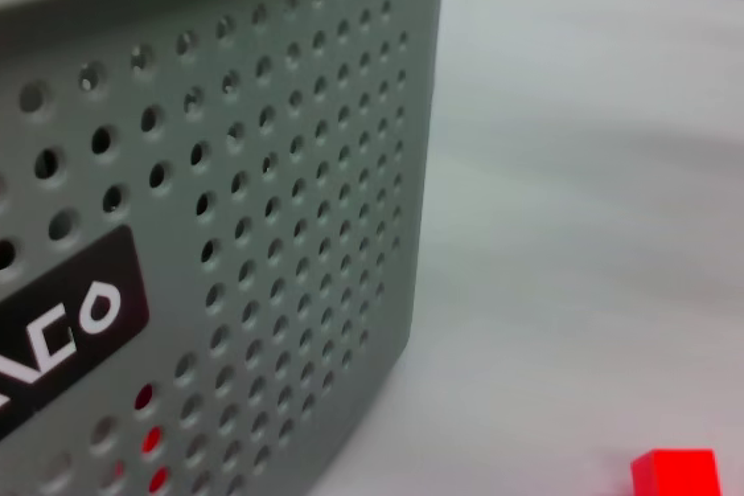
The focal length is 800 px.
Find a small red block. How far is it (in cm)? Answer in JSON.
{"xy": [662, 472], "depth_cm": 20.8}
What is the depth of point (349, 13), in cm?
17.8
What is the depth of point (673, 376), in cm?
27.3
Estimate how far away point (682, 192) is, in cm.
38.6
